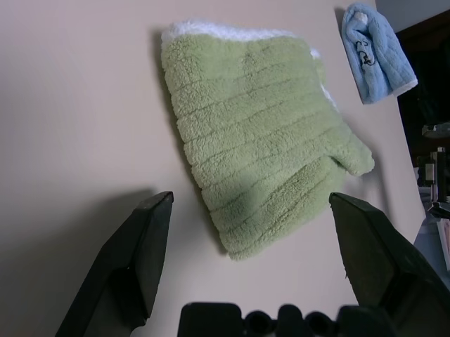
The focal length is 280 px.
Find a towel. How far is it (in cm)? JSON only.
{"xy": [261, 140], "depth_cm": 15.6}
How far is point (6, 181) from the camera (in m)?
0.087
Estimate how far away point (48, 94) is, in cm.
10.0
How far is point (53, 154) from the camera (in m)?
0.098
